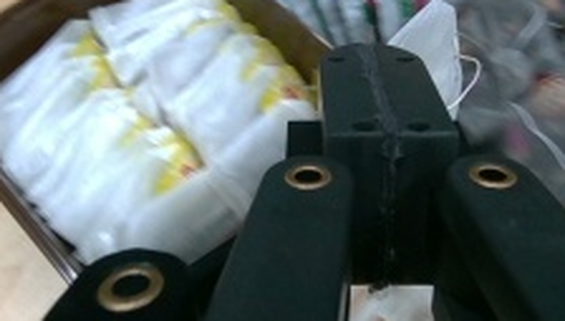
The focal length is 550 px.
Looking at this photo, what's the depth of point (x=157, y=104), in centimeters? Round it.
23 cm

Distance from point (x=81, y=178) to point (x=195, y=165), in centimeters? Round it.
4 cm

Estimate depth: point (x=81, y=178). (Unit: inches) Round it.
9 in

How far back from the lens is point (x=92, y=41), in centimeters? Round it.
25 cm

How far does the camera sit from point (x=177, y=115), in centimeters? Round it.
23 cm

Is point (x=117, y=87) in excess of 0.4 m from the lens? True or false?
false

